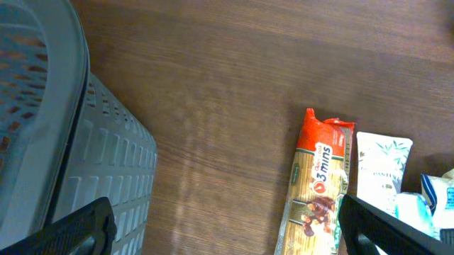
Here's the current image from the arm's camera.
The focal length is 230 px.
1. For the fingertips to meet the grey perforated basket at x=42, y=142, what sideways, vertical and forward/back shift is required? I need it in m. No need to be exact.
Left 0.07 m / up 0.03 m / forward 0.01 m
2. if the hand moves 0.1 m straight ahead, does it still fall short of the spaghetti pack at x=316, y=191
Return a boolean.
True
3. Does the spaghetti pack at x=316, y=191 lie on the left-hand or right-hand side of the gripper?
Right
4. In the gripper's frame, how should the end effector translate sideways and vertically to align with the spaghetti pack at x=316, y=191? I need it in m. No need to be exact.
Right 0.13 m / down 0.15 m
